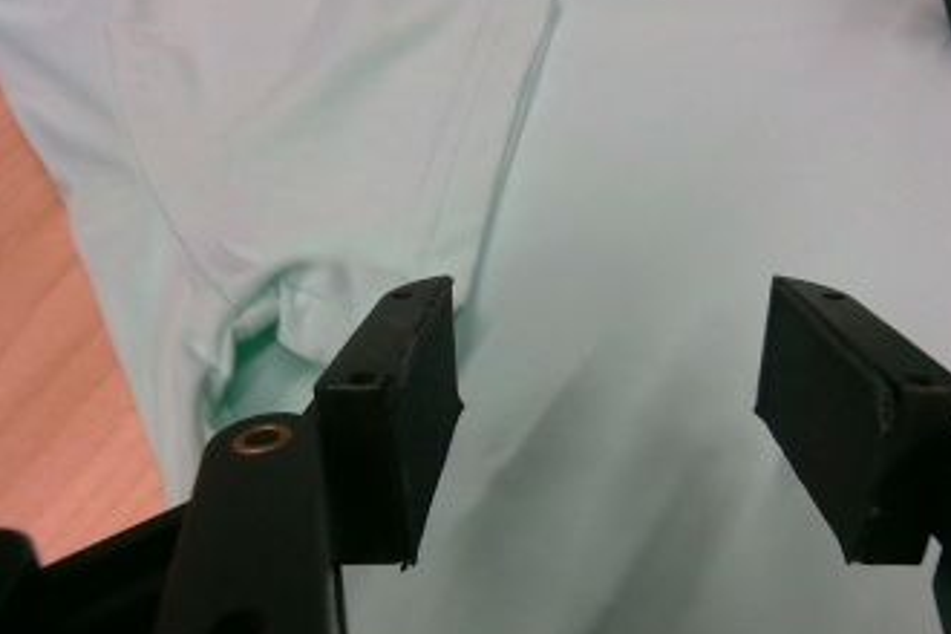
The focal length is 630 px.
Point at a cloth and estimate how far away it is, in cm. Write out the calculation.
Position in the image: (272, 122)
Endpoints: (75, 236), (551, 23)
Span in pixels = √((551 − 75)² + (236 − 23)²) = 521 px
True span ≈ 13.5 cm
Depth = focal length × true span / span in pixels = 630 × 13.5 / 521 = 16.3 cm
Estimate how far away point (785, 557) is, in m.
0.117
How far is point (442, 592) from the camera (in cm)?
11.4
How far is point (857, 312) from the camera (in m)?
0.091
